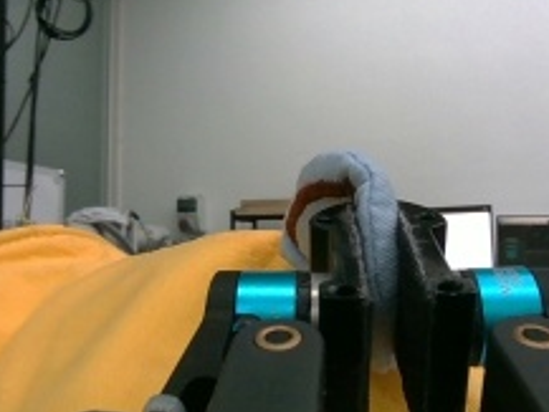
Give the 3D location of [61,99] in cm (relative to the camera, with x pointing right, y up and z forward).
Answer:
(-136.0, 68.1, 368.4)

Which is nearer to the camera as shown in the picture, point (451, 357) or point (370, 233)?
point (451, 357)

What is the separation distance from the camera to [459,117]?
3.177 metres

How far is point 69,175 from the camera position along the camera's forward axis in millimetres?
3667

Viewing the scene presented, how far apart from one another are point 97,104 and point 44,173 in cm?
158.1

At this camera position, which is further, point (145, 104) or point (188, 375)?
point (145, 104)

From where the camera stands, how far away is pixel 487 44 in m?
3.141

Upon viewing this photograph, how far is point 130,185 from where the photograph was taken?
156.67 inches

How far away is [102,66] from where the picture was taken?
160.13 inches

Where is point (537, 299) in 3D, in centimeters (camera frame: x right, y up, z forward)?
(4.1, -1.5, 8.3)

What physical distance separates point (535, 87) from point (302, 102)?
1393 millimetres

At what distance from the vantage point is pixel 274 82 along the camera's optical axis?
363.1cm

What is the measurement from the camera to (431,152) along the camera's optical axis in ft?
10.594

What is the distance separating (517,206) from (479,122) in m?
0.531

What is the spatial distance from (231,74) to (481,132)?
66.01 inches

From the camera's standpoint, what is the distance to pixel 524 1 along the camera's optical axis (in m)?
3.077

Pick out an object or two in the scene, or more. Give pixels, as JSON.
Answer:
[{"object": "orange cloth", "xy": [31, 355]}, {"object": "brim", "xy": [368, 206]}]

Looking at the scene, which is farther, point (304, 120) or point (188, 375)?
point (304, 120)
